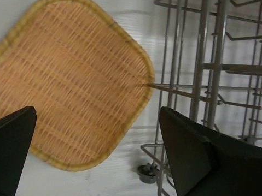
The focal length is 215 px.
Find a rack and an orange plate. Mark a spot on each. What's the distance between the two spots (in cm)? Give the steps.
Rack: at (203, 63), depth ≈ 19.0 cm
Orange plate: at (63, 79), depth ≈ 28.3 cm
Offset in the image plane ≈ 14.4 cm
Depth offset = 28.3 − 19.0 = 9.3 cm
Straight-line distance = √(offset in the image plane² + depth offset²) = √(14.4² + 9.3²) = 17.1 cm
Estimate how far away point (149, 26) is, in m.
0.32
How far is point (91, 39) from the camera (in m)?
0.28
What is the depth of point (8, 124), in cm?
10.6
